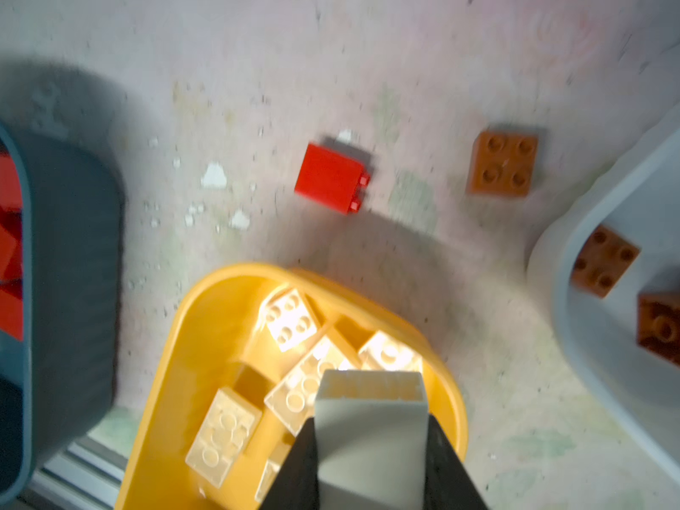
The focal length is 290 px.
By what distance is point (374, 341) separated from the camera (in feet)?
0.618

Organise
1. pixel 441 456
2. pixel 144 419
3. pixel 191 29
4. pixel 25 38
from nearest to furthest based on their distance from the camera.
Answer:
pixel 441 456
pixel 144 419
pixel 191 29
pixel 25 38

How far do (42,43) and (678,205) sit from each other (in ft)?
1.484

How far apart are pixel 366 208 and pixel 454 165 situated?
0.063 meters

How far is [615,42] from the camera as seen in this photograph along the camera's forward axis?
155mm

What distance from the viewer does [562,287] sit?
0.382ft

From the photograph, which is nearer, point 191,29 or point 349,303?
point 349,303

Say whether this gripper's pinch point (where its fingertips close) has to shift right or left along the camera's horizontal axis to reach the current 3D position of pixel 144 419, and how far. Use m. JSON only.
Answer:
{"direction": "left", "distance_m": 0.119}

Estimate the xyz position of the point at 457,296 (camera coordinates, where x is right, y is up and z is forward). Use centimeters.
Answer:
(8.1, -2.7, 18.8)

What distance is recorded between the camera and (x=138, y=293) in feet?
0.815

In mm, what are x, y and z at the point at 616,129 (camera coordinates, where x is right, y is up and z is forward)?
(164, 70, 158)

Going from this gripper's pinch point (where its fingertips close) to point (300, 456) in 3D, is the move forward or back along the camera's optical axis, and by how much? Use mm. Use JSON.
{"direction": "back", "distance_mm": 18}

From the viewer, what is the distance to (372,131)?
0.192m

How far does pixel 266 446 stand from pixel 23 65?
1.115 ft

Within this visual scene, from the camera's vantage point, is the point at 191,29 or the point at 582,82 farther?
the point at 191,29

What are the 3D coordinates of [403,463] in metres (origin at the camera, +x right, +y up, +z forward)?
(0.017, -0.053, 0.075)

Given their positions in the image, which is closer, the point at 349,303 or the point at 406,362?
the point at 349,303

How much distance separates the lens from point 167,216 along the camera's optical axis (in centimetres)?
23.6

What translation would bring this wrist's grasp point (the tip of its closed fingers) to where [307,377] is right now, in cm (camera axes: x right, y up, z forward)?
(-2.8, -2.3, 10.0)

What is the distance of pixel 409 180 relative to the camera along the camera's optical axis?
18.9cm

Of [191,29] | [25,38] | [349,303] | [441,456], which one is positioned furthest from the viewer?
[25,38]

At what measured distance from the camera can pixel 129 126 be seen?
237mm

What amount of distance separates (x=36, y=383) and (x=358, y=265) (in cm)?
21.2

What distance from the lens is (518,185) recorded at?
0.154m

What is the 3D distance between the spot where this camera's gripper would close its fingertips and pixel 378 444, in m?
0.019

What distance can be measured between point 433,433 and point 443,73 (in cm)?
18.7

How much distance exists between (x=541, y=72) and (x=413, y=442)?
0.663 ft
